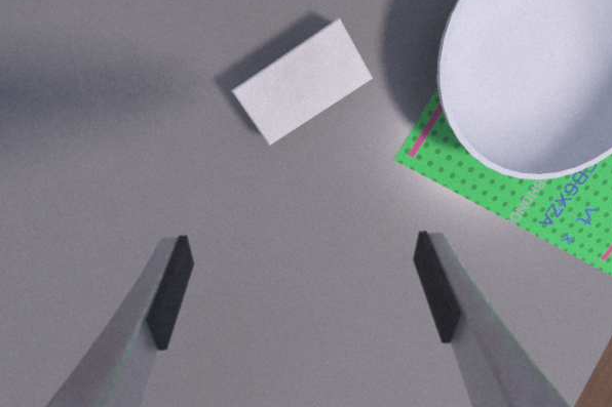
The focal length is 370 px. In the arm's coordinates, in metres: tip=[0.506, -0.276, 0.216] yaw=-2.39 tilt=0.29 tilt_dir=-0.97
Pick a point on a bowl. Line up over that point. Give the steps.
Bowl: at (545, 56)
Spot straight below the gripper: (292, 139)
Error right in the image ≈ 0.146 m
Error up in the image ≈ 0.047 m
Image right, in the arm's axes = (cos(yaw), sin(yaw)) = (cos(-2.39), sin(-2.39)) = (-0.731, -0.683)
Image up, in the arm's axes = (-sin(yaw), cos(yaw)) = (0.683, -0.731)
Move = error right * image right + error up * image up = 0.146 * (-0.731, -0.683) + 0.047 * (0.683, -0.731) = (-0.075, -0.134) m
New position = tip + move = (0.506, -0.276) + (-0.075, -0.134) = (0.431, -0.410) m
Distance to move = sqrt((-0.075)^2 + (-0.134)^2) = 0.154 m
Lined up to begin with (within 0.02 m)? 0.154 >= 0.02, so no
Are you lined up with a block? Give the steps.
Block: at (303, 82)
Spot straight below the gripper: (292, 139)
Error right in the image ≈ 0.006 m
Error up in the image ≈ 0.034 m
Image right, in the arm's axes = (cos(yaw), sin(yaw)) = (cos(-2.39), sin(-2.39)) = (-0.731, -0.683)
Image up, in the arm's axes = (-sin(yaw), cos(yaw)) = (0.683, -0.731)
Move = error right * image right + error up * image up = 0.006 * (-0.731, -0.683) + 0.034 * (0.683, -0.731) = (0.019, -0.029) m
New position = tip + move = (0.506, -0.276) + (0.019, -0.029) = (0.525, -0.305) m
Distance to move = sqrt(0.019^2 + (-0.029)^2) = 0.035 m
Lined up (within 0.02 m)? 0.035 >= 0.02, so no
